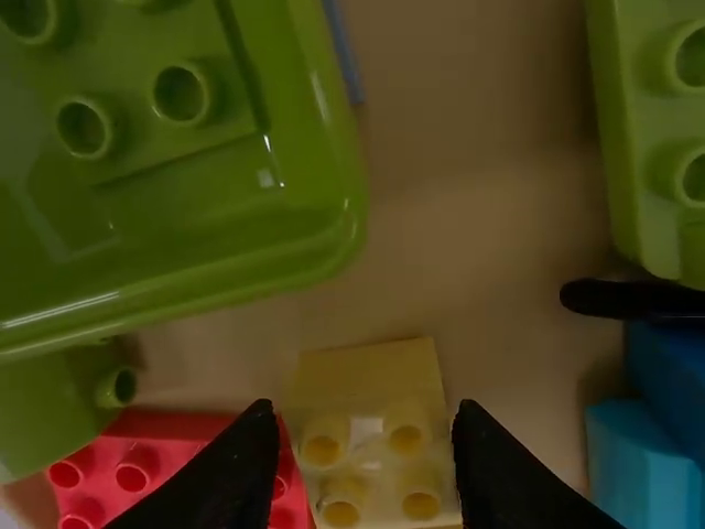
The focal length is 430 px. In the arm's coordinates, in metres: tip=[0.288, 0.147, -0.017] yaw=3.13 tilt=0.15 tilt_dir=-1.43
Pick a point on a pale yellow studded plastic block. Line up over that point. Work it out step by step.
Pale yellow studded plastic block: at (369, 376)
Where the gripper would land: (364, 424)
Offset right in the image ≈ 0.001 m
Offset up in the image ≈ 0.015 m
Image right, in the arm's axes = (cos(yaw), sin(yaw)) = (cos(3.13), sin(3.13)) = (-1.000, 0.012)
Image up, in the arm's axes = (-sin(yaw), cos(yaw)) = (-0.012, -1.000)
Move = offset right · image right + offset up · image up = 0.001 · (-1.000, 0.012) + 0.015 · (-0.012, -1.000) = (-0.001, -0.015) m
Target = tip + move = (0.288, 0.147) + (-0.001, -0.015) = (0.287, 0.132) m
Distance to move = √((-0.001)² + (-0.015)²) = 0.015 m
Lined up before the move (within 0.02 m)? 0.015 < 0.02, so yes
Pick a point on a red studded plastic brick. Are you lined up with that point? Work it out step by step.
Red studded plastic brick: at (150, 440)
Where the gripper would land: (364, 424)
Offset right in the image ≈ -0.050 m
Offset up in the image ≈ -0.006 m
Image right, in the arm's axes = (cos(yaw), sin(yaw)) = (cos(3.13), sin(3.13)) = (-1.000, 0.012)
Image up, in the arm's axes = (-sin(yaw), cos(yaw)) = (-0.012, -1.000)
Move = offset right · image right + offset up · image up = -0.050 · (-1.000, 0.012) + (-0.006) · (-0.012, -1.000) = (0.050, 0.005) m
Target = tip + move = (0.288, 0.147) + (0.050, 0.005) = (0.338, 0.152) m
Distance to move = √(0.050² + 0.005²) = 0.050 m
Lined up (within 0.02 m)? 0.050 ≥ 0.02, so no
